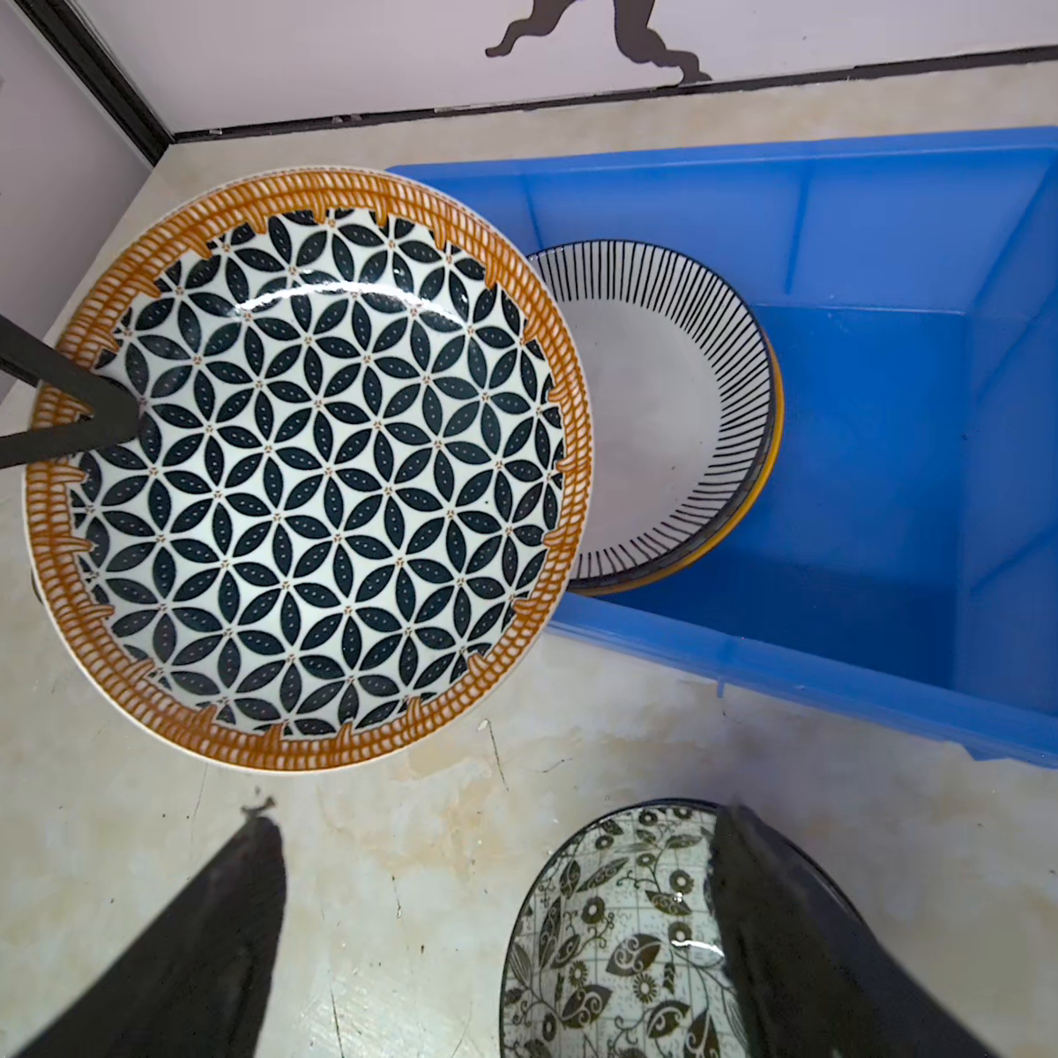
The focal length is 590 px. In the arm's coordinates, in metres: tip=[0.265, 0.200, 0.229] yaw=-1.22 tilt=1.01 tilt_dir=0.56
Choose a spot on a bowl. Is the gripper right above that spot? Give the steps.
Bowl: pixel (618, 945)
Where the gripper would land: (610, 849)
Gap right in the image ≈ -0.005 m
Gap up in the image ≈ -0.029 m
Image right, in the arm's axes = (cos(yaw), sin(yaw)) = (cos(-1.22), sin(-1.22)) = (0.344, -0.939)
Image up, in the arm's axes = (-sin(yaw), cos(yaw)) = (0.939, 0.344)
Move = gap right × image right + gap up × image up = -0.005 × (0.344, -0.939) + (-0.029) × (0.939, 0.344) = (-0.029, -0.005) m
New position = tip + move = (0.265, 0.200) + (-0.029, -0.005) = (0.236, 0.195) m
Length of the move = √((-0.029)² + (-0.005)²) = 0.029 m
Lined up (within 0.02 m)? 0.029 ≥ 0.02, so no
